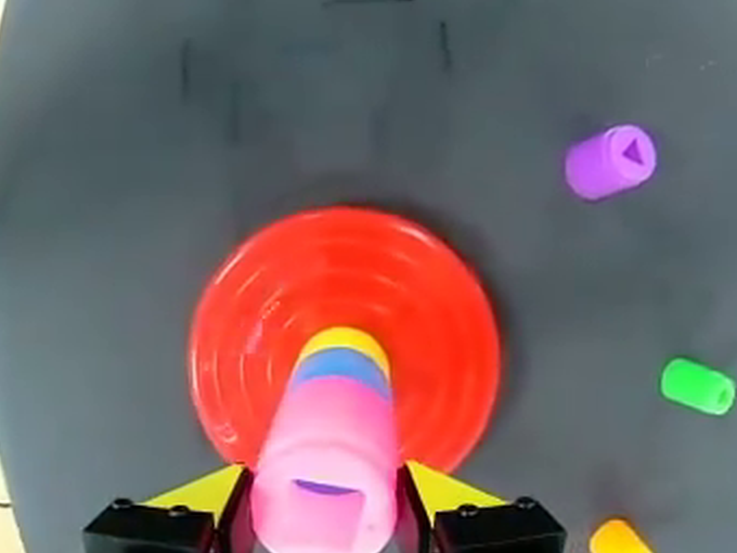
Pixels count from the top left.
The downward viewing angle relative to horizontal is 88 deg.
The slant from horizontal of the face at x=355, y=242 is 1 deg.
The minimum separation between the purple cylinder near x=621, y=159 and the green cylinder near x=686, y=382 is 0.117 metres.
